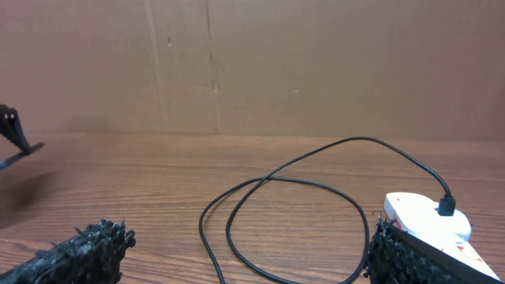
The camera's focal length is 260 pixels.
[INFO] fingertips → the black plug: 11 in
